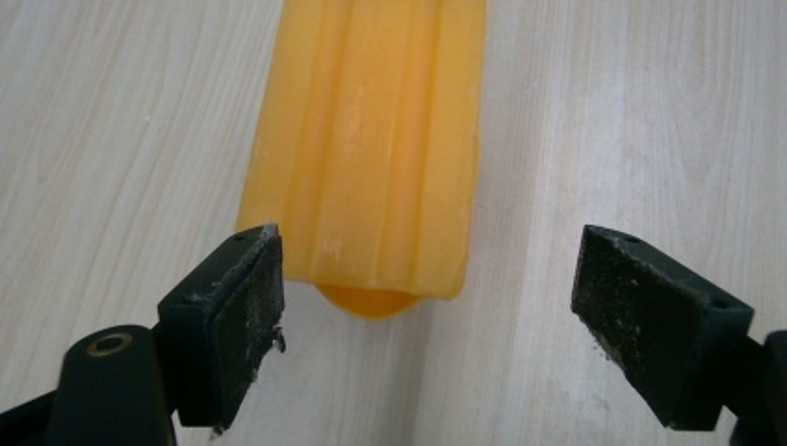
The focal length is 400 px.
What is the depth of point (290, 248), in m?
0.12
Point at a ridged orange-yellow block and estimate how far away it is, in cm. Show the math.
Pixel: (364, 164)
Edges: (255, 139), (476, 164)
Apparent span = √((476 − 255)² + (164 − 139)²) = 222 px
Real span ≈ 7.2 cm
Distance = focal length × real span ÷ apparent span = 400 × 7.2 ÷ 222 = 13.0 cm
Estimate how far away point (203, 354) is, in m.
0.07
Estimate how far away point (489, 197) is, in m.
0.21
